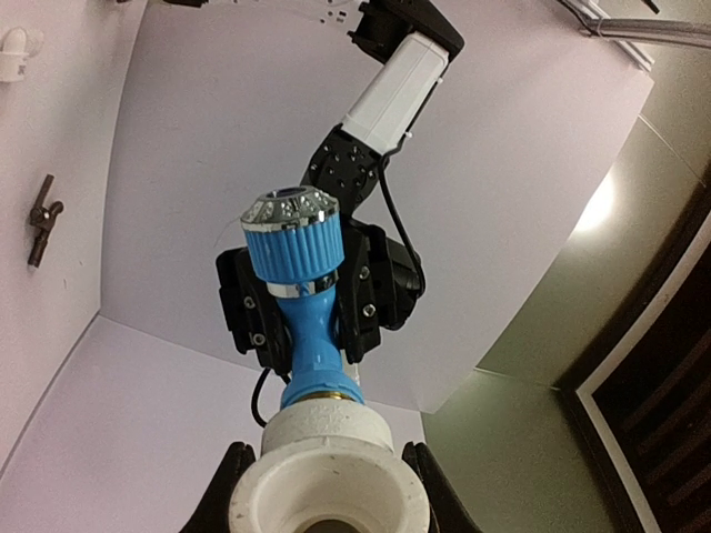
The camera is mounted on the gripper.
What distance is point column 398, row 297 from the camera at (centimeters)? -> 31.1 centimeters
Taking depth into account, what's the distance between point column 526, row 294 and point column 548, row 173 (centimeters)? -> 30.3 centimeters
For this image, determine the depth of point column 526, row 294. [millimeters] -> 855 millimeters
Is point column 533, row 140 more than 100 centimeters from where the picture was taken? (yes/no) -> no
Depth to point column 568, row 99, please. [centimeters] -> 61.5 centimeters
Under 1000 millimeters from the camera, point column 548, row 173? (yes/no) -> yes
